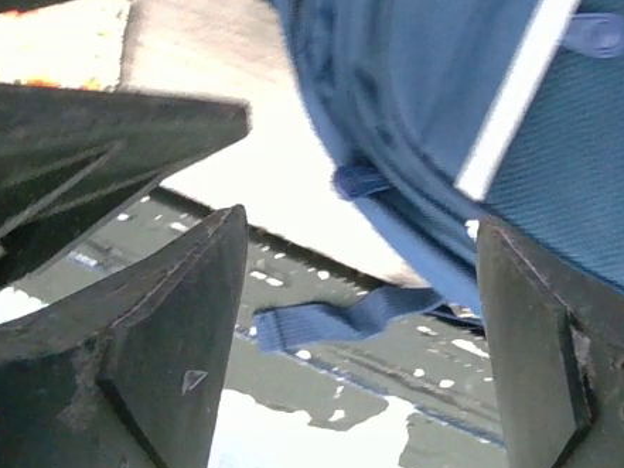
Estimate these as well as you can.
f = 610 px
how far forward along the tool axis is the bag at (623, 16) relative to the finger tips
68 millimeters
Sideways adjustment for the blue strap at (289, 327)?
45 millimeters to the left
Tell me whether the bag at (623, 16) is left or right of the end effector.
Right
